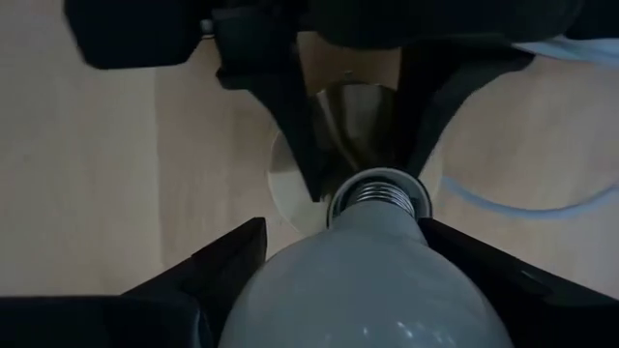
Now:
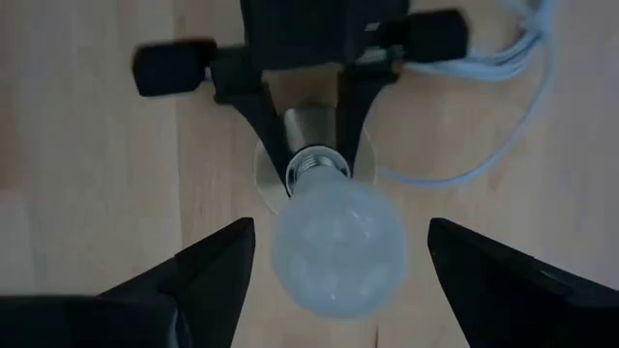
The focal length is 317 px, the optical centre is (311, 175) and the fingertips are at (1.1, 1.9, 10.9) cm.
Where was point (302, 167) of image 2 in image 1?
[359, 195]
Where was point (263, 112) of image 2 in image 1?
[295, 103]
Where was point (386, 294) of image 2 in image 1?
out of view
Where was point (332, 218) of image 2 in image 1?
out of view
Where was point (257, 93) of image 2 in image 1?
[289, 72]
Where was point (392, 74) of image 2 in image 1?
[525, 56]
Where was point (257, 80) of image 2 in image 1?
[290, 50]
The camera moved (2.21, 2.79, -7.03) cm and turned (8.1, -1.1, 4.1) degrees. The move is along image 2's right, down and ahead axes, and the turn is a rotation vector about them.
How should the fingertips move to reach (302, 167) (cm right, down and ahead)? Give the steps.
Match in image 1: (359, 195)
Lens distortion: small
Without the rotation = (359, 195) rotated by (-8.1, 1.1, -4.1) degrees = (369, 237)
Disparity in y = 237 - 167 = 70 px
Pixels from centre = 237 - 175 = 62 px
Depth = (focal length * move down - pixels from centre * move ahead) / disparity = (317 * 2.79 - 62 * (-7.03)) / 70 = (884.43 - (-435.86)) / 70 = 1320.29 / 70 = 18.9 cm
Right of the camera = (x - centre x) * depth / focal length = (302 - 311) * 18.9 / 317 = -0.5 cm
Down from the camera = (y - centre y) * depth / focal length = (167 - 175) * 18.9 / 317 = -0.5 cm
From the fingertips = (right, down, depth) - fingertips = (-0.5, -0.5, 18.9) - (1.1, 1.9, 10.9) = (-1.6, -2.4, 8.0) cm
Between the fingers? no
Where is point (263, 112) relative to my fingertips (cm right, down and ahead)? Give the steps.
Match in image 1: (295, 103)
Lens distortion: small
Without the rotation = (295, 103) rotated by (-8.1, 1.1, -4.1) degrees = (298, 150)
Disparity in y = 150 - 112 = 38 px
Pixels from centre = 150 - 175 = -25 px
Depth = (focal length * move down - pixels from centre * move ahead) / disparity = (317 * 2.79 - (-25) * (-7.03)) / 38 = (884.43 - 175.75) / 38 = 708.68 / 38 = 18.6 cm
Right of the camera = (x - centre x) * depth / focal length = (263 - 311) * 18.6 / 317 = -2.8 cm
Down from the camera = (y - centre y) * depth / focal length = (112 - 175) * 18.6 / 317 = -3.7 cm
From the fingertips = (right, down, depth) - fingertips = (-2.8, -3.7, 18.6) - (1.1, 1.9, 10.9) = (-3.9, -5.6, 7.7) cm
Between the fingers? no
